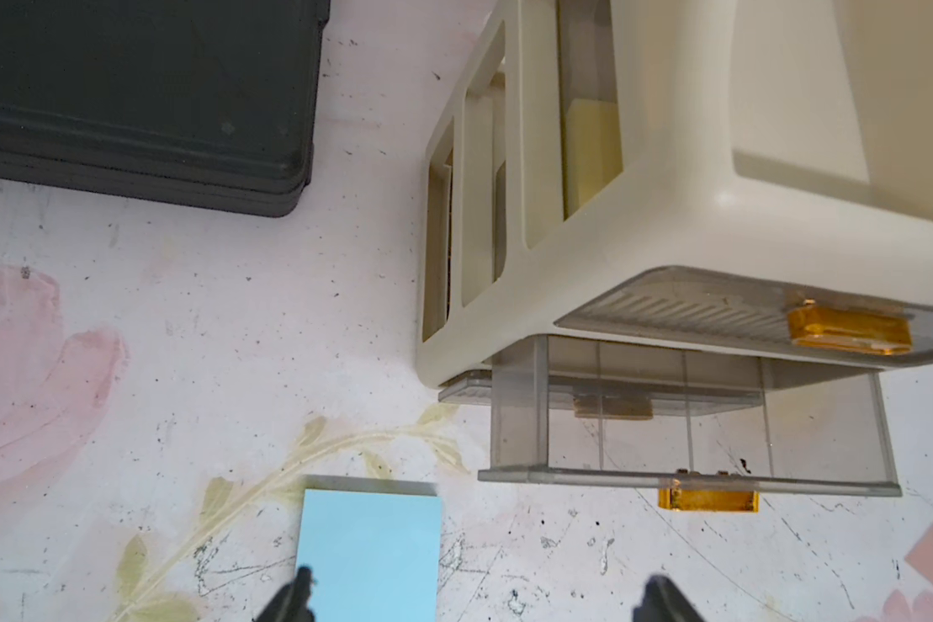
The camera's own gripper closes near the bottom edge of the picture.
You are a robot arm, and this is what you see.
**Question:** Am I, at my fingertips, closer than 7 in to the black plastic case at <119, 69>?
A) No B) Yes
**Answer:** A)

